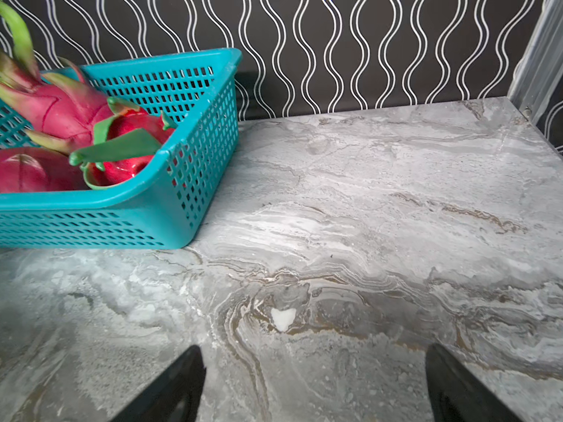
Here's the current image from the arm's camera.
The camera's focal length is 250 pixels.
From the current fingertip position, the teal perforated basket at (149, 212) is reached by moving fourteen centimetres left, zero centimetres up and twelve centimetres forward.
